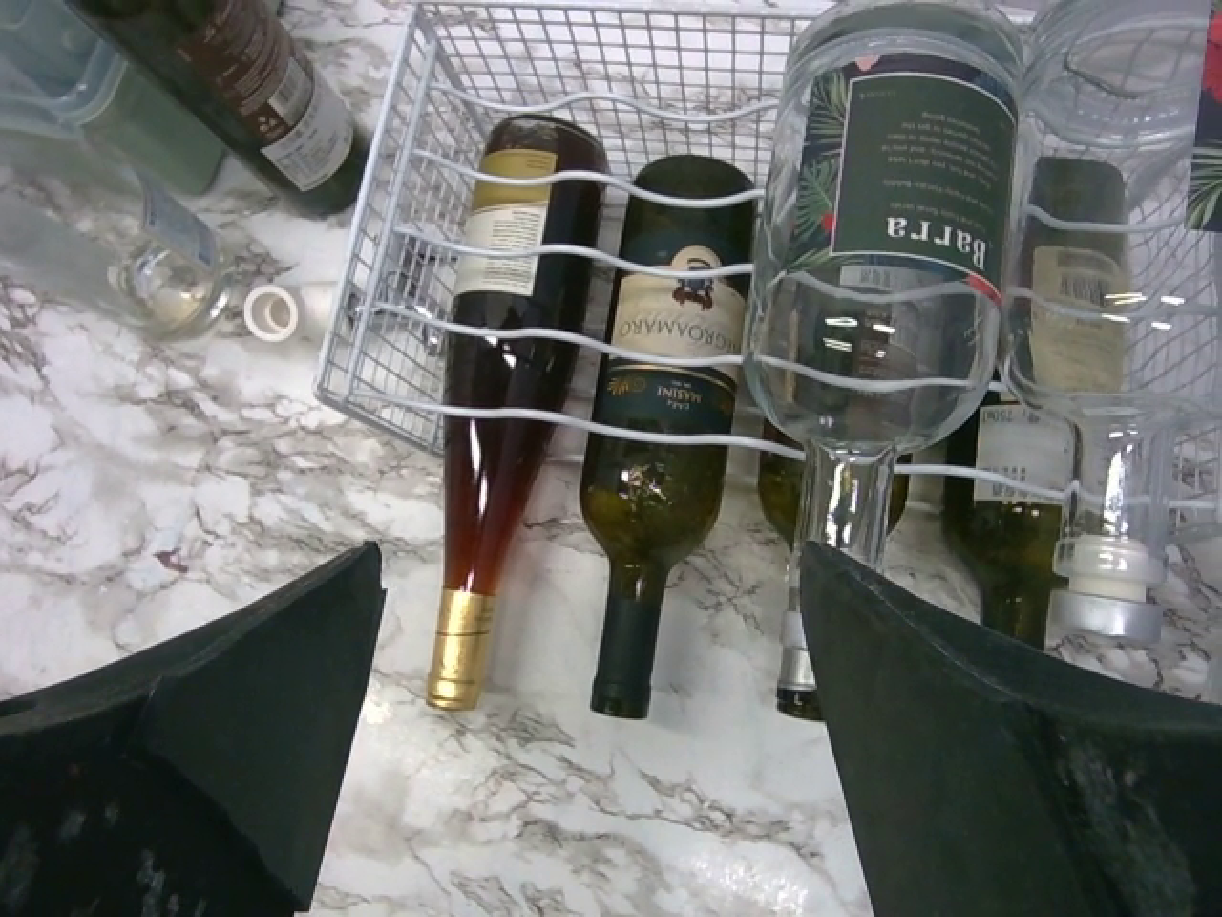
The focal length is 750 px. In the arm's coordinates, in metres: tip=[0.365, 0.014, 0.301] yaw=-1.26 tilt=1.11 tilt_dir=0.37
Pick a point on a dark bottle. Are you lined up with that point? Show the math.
Dark bottle: at (652, 497)
Spot straight below the gripper: (681, 613)
Offset right in the picture ≈ -0.007 m
Offset up in the picture ≈ 0.053 m
Picture right, in the arm's axes = (cos(yaw), sin(yaw)) = (cos(-1.26), sin(-1.26)) = (0.306, -0.952)
Picture up, in the arm's axes = (-sin(yaw), cos(yaw)) = (0.952, 0.306)
Move = offset right × picture right + offset up × picture up = -0.007 × (0.306, -0.952) + 0.053 × (0.952, 0.306) = (0.048, 0.023) m
Target = tip + move = (0.365, 0.014) + (0.048, 0.023) = (0.413, 0.037) m
Distance to move = √(0.048² + 0.023²) = 0.053 m
Lined up (within 0.02 m)? 0.053 ≥ 0.02, so no
